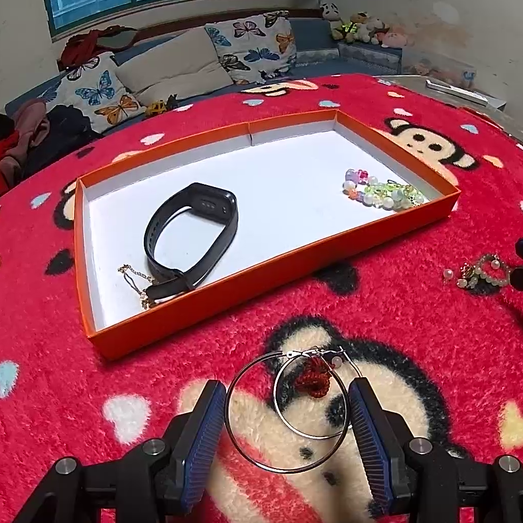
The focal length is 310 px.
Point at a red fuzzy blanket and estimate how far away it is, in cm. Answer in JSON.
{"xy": [485, 369], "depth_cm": 16.4}
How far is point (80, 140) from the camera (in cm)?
94.0
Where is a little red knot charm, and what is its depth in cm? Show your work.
Location: (313, 381)
Opposite edges: (307, 393), (325, 363)
Span in pixels = sqrt((325 - 307)^2 + (393 - 363)^2) = 35 px
True span ≈ 1.8 cm
Distance = focal length * true span / span in pixels = 310 * 1.8 / 35 = 15.9 cm
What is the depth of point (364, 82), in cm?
48.5
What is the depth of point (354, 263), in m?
0.215
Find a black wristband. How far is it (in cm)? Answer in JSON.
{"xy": [209, 202], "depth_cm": 22.2}
